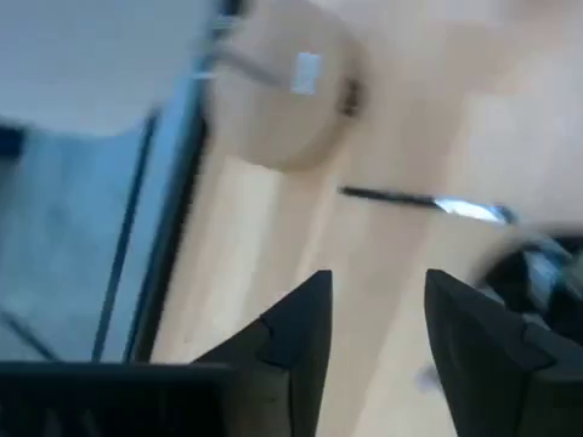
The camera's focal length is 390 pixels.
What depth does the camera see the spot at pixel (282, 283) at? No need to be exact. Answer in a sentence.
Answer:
I'd say 35cm.
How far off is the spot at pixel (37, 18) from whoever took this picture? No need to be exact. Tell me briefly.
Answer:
Roughly 14cm.
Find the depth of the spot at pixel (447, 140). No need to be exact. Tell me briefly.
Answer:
Roughly 28cm from the viewpoint.
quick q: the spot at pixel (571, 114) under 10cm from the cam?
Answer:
no
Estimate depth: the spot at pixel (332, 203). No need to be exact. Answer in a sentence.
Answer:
The spot at pixel (332, 203) sits about 33cm away.
